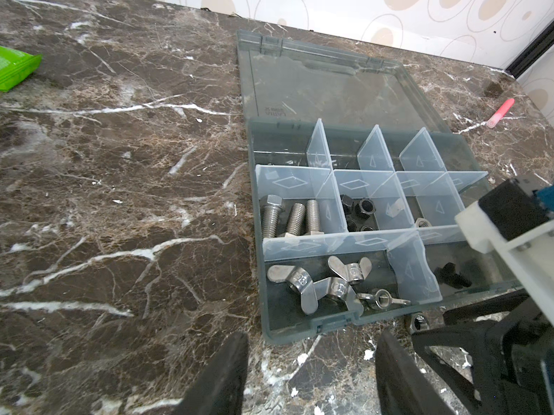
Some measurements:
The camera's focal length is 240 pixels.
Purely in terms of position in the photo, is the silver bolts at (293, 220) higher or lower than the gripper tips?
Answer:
The silver bolts at (293, 220) is higher in the photo.
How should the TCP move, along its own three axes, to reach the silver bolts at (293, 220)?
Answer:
It's 1.5 cm to the left, 2.8 cm down and 15.1 cm forward in the gripper's frame.
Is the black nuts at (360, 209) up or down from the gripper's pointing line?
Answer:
For pointing at the black nuts at (360, 209), the required vertical shift in the gripper frame is down.
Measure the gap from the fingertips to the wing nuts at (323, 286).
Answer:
13.2 cm.
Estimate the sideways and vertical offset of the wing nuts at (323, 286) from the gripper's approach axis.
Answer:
To line the gripper up with the wing nuts at (323, 286) in its own frame, it should move 1.4 cm to the right and 7.2 cm down.
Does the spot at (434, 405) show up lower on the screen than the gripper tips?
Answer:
Yes.
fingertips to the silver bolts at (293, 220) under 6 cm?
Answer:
no
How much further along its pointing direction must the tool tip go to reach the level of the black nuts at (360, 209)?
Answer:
About 18.8 cm along the axis.
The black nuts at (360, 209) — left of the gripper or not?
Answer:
no
